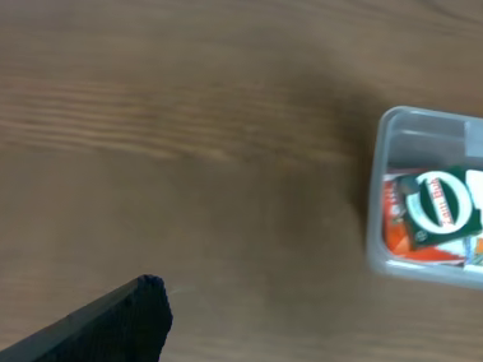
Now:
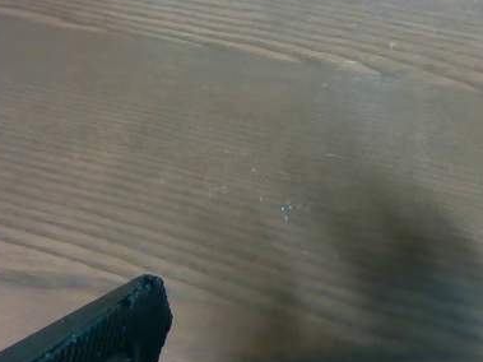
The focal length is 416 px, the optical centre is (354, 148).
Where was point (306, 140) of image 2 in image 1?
[188, 233]
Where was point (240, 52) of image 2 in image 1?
[126, 154]
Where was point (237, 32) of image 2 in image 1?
[120, 132]
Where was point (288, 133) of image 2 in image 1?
[174, 228]
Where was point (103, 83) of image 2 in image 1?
[16, 202]
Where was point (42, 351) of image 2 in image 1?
on the gripper
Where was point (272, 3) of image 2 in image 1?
[146, 94]
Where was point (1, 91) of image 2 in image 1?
out of view
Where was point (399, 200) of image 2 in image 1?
[255, 272]
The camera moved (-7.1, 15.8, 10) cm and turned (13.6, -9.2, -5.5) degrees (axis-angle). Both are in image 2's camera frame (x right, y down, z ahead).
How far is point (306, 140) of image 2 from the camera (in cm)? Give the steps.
In image 1: (188, 233)
Lens distortion: small
Corrected for the turn = (188, 233) rotated by (-13.6, 9.2, 5.5) degrees = (240, 321)
Shift in y = 321 - 140 = 181 px
Pixels from centre = 321 - 148 = 173 px
Depth = (focal length * move down - pixels from centre * move ahead) / shift = (416 * 15.8 - 173 * 10) / 181 = (6572.8 - 1730) / 181 = 4842.8 / 181 = 26.8 cm
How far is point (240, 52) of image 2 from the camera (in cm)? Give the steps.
In image 1: (126, 154)
Lens distortion: small
Corrected for the turn = (126, 154) rotated by (-13.6, 9.2, 5.5) degrees = (198, 233)
Shift in y = 233 - 52 = 181 px
Pixels from centre = 233 - 148 = 85 px
Depth = (focal length * move down - pixels from centre * move ahead) / shift = (416 * 15.8 - 85 * 10) / 181 = (6572.8 - 850) / 181 = 5722.8 / 181 = 31.6 cm
